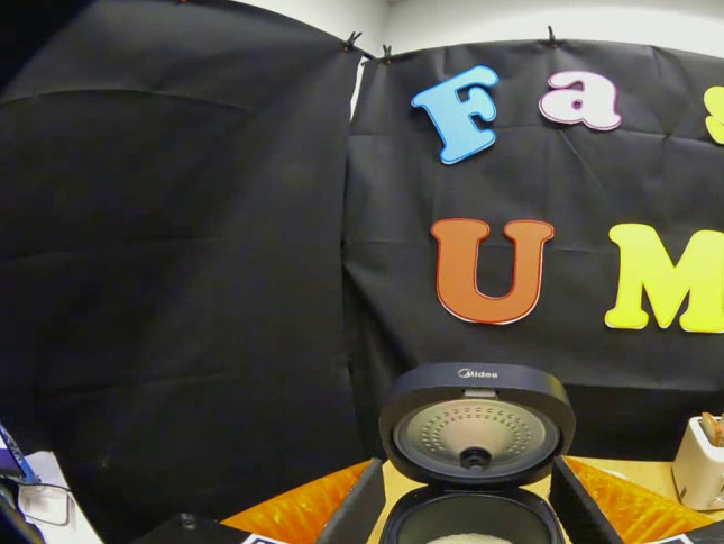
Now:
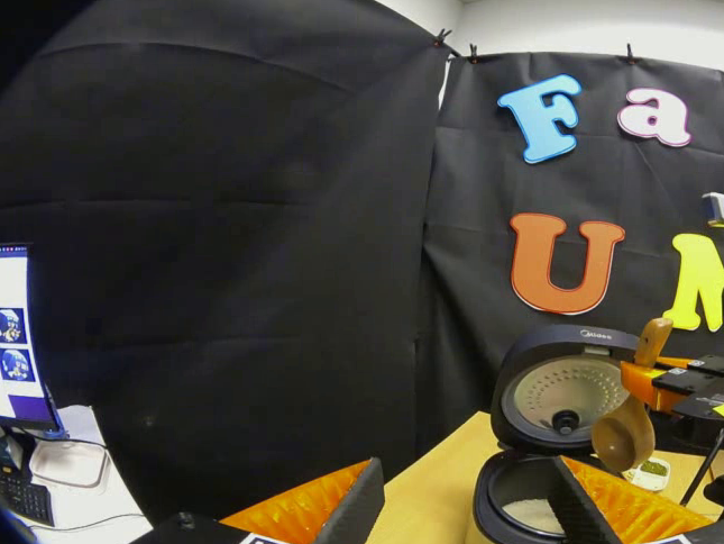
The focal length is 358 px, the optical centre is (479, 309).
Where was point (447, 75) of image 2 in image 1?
[359, 80]
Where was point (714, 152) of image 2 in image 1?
[649, 132]
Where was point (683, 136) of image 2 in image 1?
[612, 118]
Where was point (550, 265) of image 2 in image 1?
[476, 273]
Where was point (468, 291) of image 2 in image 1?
[394, 307]
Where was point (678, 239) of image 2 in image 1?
[615, 231]
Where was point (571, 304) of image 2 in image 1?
[503, 312]
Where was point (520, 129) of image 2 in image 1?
[435, 129]
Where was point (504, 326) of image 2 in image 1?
[434, 342]
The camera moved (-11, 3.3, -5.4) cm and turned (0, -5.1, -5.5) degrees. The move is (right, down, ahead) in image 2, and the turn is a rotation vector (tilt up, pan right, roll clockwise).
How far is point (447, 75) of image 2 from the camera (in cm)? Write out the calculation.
Match in image 1: (359, 80)
Lens distortion: too large to triangulate
Depth ≈ 94.6 cm
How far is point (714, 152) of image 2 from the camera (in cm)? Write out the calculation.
Match in image 1: (649, 132)
Lens distortion: too large to triangulate
Depth ≈ 78.4 cm
